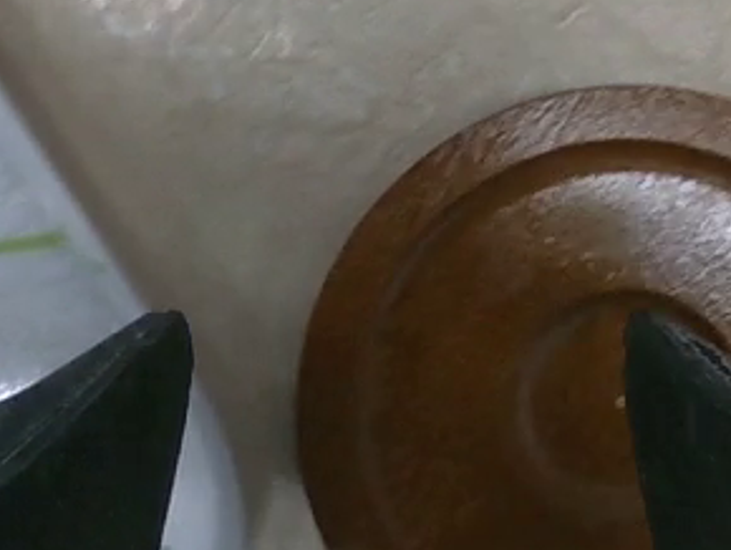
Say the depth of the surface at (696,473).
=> 11.2 cm
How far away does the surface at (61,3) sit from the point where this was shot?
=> 17.4 cm
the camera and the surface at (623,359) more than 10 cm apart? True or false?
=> true
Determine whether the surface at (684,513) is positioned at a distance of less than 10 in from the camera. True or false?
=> true
